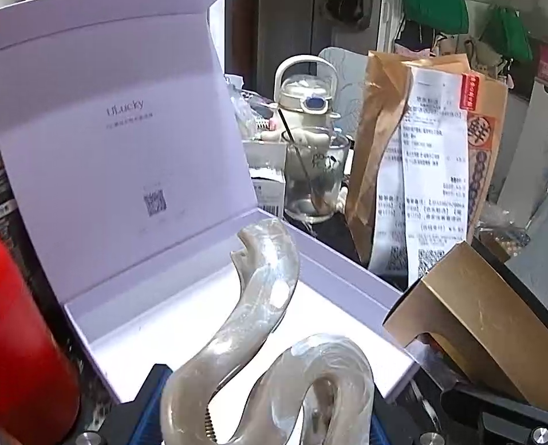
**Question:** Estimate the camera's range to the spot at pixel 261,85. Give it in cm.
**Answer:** It's roughly 365.8 cm from the lens.

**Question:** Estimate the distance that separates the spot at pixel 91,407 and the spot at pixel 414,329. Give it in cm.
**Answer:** They're about 24.7 cm apart.

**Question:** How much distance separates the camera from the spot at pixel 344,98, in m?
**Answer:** 0.840 m, roughly.

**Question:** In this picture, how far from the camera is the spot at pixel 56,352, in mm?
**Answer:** 200 mm, roughly.

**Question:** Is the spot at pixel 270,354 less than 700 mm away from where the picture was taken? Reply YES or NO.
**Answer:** YES

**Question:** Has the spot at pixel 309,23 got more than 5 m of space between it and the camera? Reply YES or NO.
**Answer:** NO

